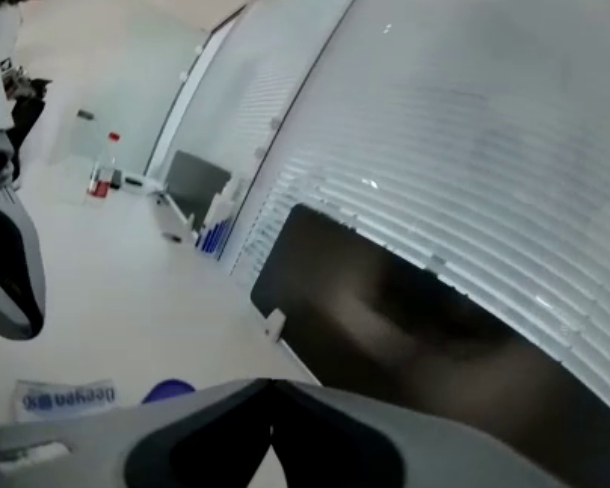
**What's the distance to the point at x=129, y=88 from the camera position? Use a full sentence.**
In camera coordinates, the point at x=129, y=88 has a depth of 155.1 centimetres.

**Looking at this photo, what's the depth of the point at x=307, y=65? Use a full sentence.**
The picture puts the point at x=307, y=65 at a depth of 57.7 centimetres.

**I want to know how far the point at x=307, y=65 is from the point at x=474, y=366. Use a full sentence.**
A straight line from the point at x=307, y=65 to the point at x=474, y=366 would be 76.7 centimetres long.

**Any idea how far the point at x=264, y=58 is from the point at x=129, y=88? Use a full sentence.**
The distance separating the point at x=264, y=58 and the point at x=129, y=88 is roughly 183.1 centimetres.

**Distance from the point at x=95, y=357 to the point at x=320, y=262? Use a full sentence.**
From the point at x=320, y=262 to the point at x=95, y=357 it is 35.6 centimetres.

